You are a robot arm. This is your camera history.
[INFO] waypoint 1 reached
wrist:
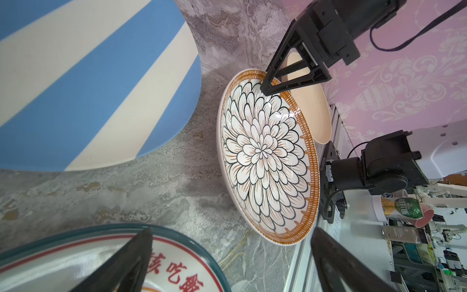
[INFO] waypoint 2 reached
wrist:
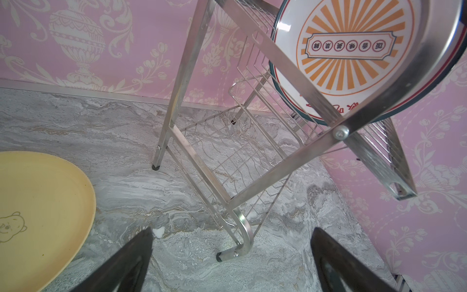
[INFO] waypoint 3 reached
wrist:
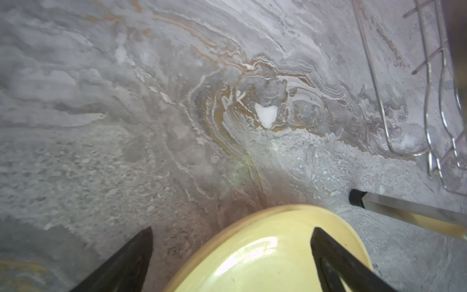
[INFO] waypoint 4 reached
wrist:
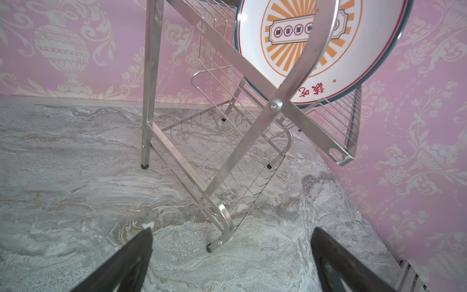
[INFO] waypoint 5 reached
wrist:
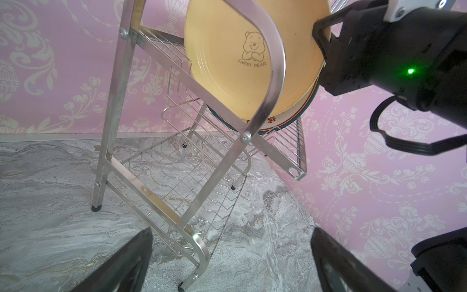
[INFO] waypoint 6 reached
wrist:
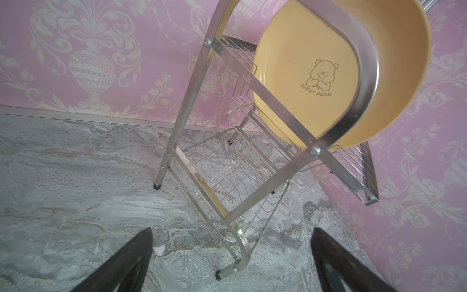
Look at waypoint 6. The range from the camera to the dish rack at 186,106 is ten inches.
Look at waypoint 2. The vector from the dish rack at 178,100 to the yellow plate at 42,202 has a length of ten inches.
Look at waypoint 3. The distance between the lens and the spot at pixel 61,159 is three inches.
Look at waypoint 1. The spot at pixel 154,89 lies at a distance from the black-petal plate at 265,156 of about six inches.
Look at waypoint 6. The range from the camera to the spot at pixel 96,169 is fourteen inches.
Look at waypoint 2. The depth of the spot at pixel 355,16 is eight inches.
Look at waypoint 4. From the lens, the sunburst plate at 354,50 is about eight inches away.
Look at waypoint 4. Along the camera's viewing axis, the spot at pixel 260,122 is six inches out.
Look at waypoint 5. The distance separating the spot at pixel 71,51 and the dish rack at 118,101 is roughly ten inches.
